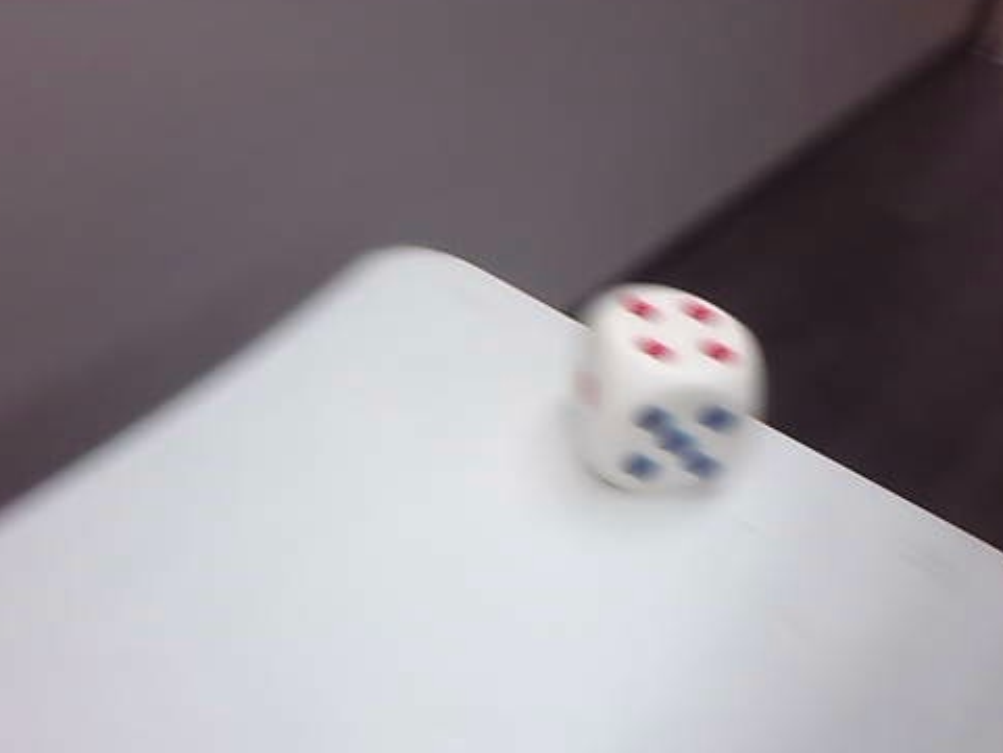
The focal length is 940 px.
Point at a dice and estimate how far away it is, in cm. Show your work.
Position in the image: (672, 382)
Edge pixels: (669, 288), (669, 489)
Span in pixels = 489 − 288 = 201 px
Physical span ≈ 10.9 cm
Depth = focal length × physical span ÷ span in pixels = 940 × 10.9 ÷ 201 = 51.0 cm
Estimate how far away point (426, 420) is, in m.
0.54
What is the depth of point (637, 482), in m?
0.51
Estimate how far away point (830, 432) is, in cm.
162.0
